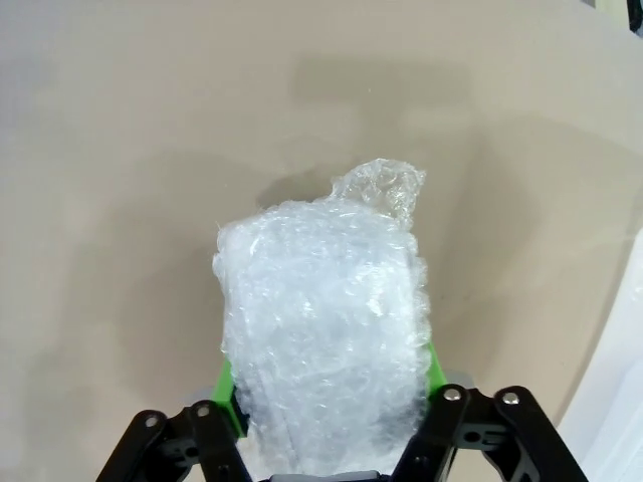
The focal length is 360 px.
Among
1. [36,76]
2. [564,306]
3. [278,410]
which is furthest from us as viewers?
[564,306]

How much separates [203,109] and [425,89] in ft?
0.324

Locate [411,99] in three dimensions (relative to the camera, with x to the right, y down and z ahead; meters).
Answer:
(0.038, -0.065, 0.150)

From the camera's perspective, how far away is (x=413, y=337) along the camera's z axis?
0.342 ft

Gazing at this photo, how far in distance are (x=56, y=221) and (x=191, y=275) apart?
8.3 centimetres

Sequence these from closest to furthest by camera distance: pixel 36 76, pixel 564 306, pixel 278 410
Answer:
1. pixel 278 410
2. pixel 36 76
3. pixel 564 306

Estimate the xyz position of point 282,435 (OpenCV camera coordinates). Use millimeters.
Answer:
(-13, 59, 103)

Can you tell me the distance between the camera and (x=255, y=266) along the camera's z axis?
10.3cm

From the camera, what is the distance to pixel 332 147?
0.154 meters

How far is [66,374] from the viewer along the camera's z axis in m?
0.182

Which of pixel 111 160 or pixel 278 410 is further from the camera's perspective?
pixel 111 160

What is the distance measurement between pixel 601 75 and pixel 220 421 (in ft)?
0.789

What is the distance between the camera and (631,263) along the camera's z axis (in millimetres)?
174

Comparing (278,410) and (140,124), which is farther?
(140,124)

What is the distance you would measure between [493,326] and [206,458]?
161 millimetres

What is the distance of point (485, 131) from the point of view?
6.07 inches

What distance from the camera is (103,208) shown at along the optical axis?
0.157 meters

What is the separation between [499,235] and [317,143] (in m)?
0.100

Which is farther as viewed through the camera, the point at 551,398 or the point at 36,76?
the point at 551,398

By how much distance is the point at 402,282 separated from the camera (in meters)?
0.103

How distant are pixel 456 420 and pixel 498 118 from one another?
0.134 metres

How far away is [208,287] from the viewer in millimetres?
169

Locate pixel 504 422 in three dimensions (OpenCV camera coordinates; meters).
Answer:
(0.051, 0.049, 0.086)
